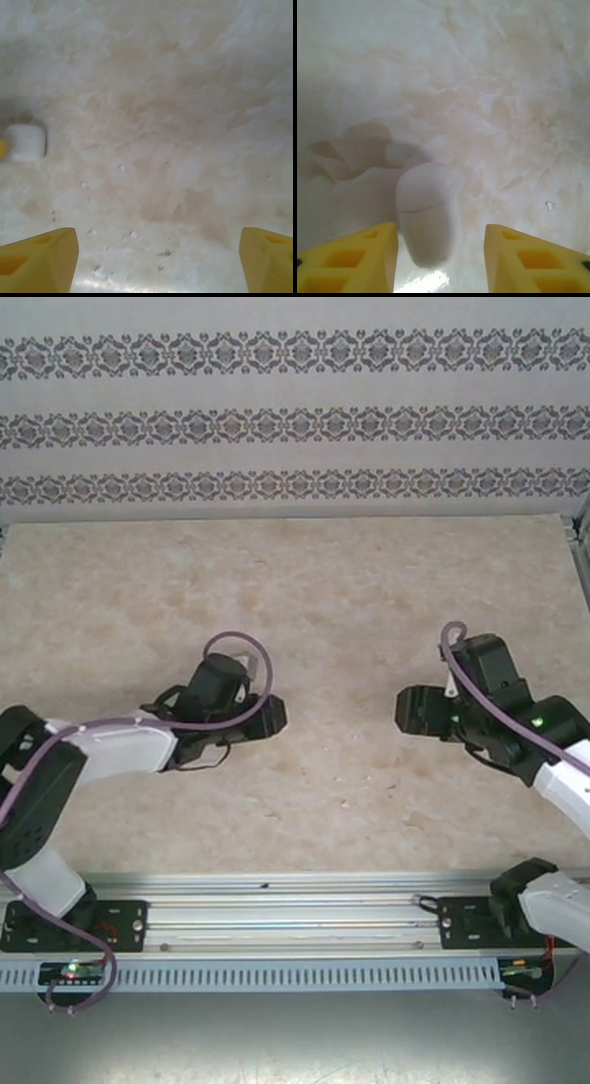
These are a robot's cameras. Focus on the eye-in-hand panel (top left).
If the end effector travels 30 centimetres straight along where it's pointed, does it stop short of the case near 25,143? (Y/N) N
The case near 25,143 - right of the hand or not? (Y/N) N
